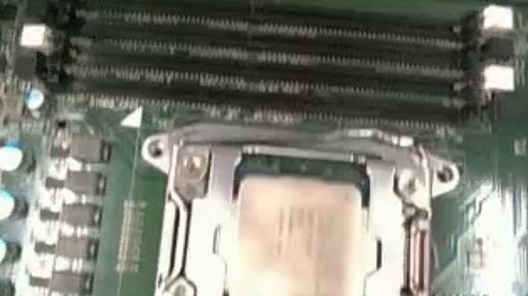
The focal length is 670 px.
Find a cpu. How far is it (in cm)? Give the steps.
Pixel: (293, 246)
Endpoints: (226, 237), (375, 253)
Apparent size = sqrt((375 - 226)**2 + (253 - 237)**2) = 150 px
Real size ~ 4.6 cm
Distance = focal length * real size / apparent size = 670 * 4.6 / 150 = 20.5 cm
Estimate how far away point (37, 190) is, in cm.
21.2
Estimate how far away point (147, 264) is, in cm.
20.7
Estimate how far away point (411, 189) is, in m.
0.21
